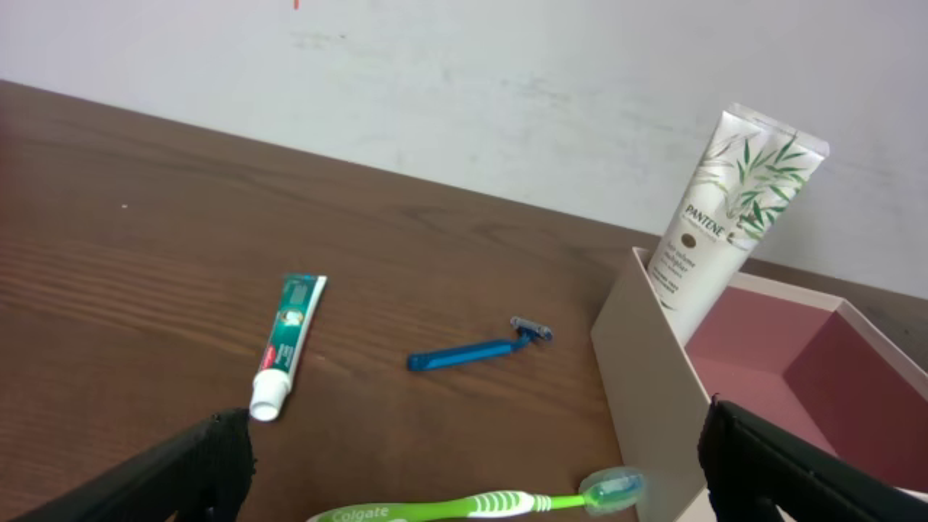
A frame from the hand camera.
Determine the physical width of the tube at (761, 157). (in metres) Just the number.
0.053
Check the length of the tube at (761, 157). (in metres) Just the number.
0.127
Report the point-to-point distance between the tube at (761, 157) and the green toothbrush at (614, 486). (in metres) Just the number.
0.213
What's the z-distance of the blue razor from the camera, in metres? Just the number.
0.344
